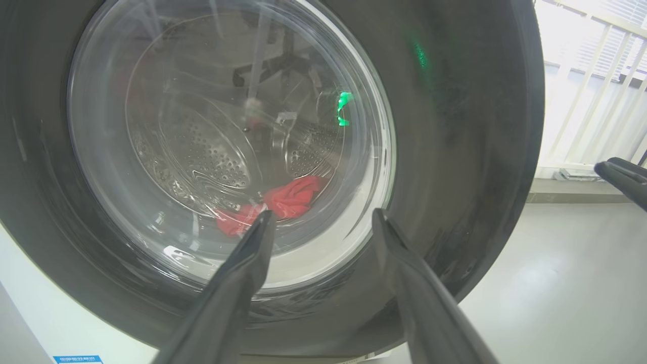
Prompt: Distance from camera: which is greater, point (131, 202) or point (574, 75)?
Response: point (574, 75)

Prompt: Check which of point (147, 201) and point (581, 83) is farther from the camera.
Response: point (581, 83)

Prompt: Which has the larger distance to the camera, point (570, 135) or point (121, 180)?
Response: point (570, 135)

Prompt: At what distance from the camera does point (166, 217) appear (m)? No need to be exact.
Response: 0.32 m

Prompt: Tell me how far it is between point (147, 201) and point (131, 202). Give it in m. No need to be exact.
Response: 0.02 m

